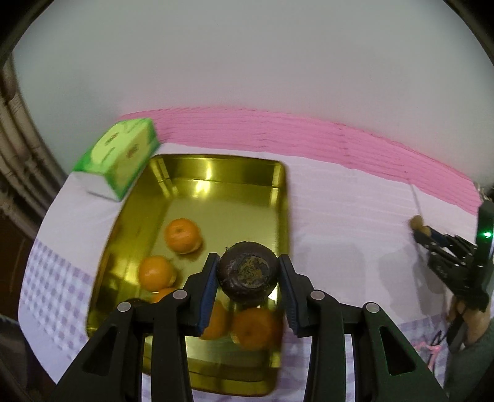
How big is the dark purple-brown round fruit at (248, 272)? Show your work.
Actual size ~ 3.5 cm
Edge pixels: (224, 252), (271, 291)
Size in the image = sqrt((271 - 224)**2 + (291 - 252)**2) = 61 px
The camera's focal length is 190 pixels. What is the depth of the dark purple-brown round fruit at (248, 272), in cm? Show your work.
Distance from the camera = focal length * actual size / size in the image = 190 * 3.5 / 61 = 10.9 cm
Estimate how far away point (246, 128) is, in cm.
33.1
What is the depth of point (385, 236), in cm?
21.5
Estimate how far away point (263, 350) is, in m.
0.145
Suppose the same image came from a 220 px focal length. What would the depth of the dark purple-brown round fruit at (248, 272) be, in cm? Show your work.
Distance from the camera = focal length * actual size / size in the image = 220 * 3.5 / 61 = 12.6 cm
